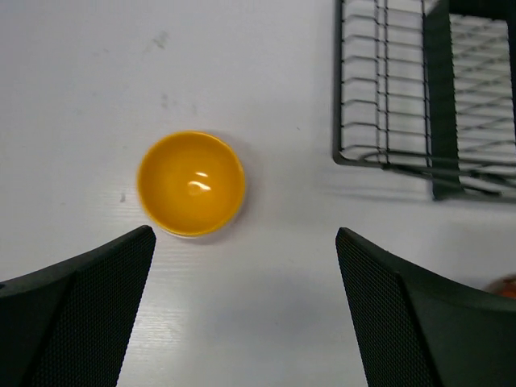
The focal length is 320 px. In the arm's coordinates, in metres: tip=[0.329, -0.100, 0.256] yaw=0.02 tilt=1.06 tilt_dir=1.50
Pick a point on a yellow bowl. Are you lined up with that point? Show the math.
Yellow bowl: pixel (190, 173)
Spot straight below the gripper: (224, 244)
Error right in the image ≈ -0.041 m
Error up in the image ≈ 0.077 m
Image right, in the arm's axes = (cos(yaw), sin(yaw)) = (cos(0.02), sin(0.02)) = (1.000, 0.020)
Image up, in the arm's axes = (-sin(yaw), cos(yaw)) = (-0.020, 1.000)
Move = error right · image right + error up · image up = -0.041 · (1.000, 0.020) + 0.077 · (-0.020, 1.000) = (-0.043, 0.076) m
Target = tip + move = (0.329, -0.100) + (-0.043, 0.076) = (0.286, -0.024) m
Distance to move = √((-0.043)² + 0.076²) = 0.087 m
Lined up (within 0.02 m)? 0.087 ≥ 0.02, so no
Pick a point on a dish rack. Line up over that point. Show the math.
Dish rack: pixel (423, 108)
Spot straight below the gripper: (224, 244)
Error right in the image ≈ 0.279 m
Error up in the image ≈ 0.193 m
Image right, in the arm's axes = (cos(yaw), sin(yaw)) = (cos(0.02), sin(0.02)) = (1.000, 0.020)
Image up, in the arm's axes = (-sin(yaw), cos(yaw)) = (-0.020, 1.000)
Move = error right · image right + error up · image up = 0.279 · (1.000, 0.020) + 0.193 · (-0.020, 1.000) = (0.275, 0.199) m
Target = tip + move = (0.329, -0.100) + (0.275, 0.199) = (0.604, 0.099) m
Distance to move = √(0.275² + 0.199²) = 0.339 m
Lined up before the move (within 0.02 m)? 0.339 ≥ 0.02, so no
